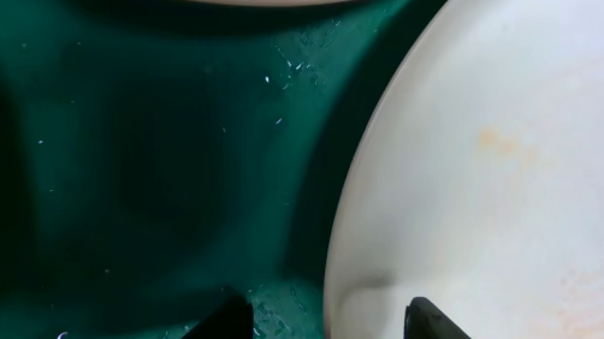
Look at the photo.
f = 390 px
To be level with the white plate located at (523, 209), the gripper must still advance 2.5cm.
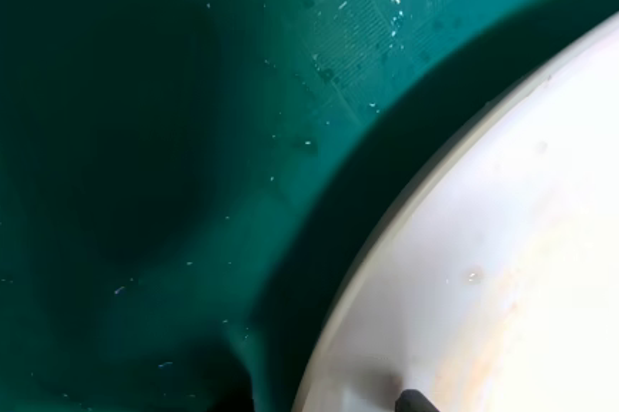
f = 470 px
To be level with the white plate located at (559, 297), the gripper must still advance 1.4cm.
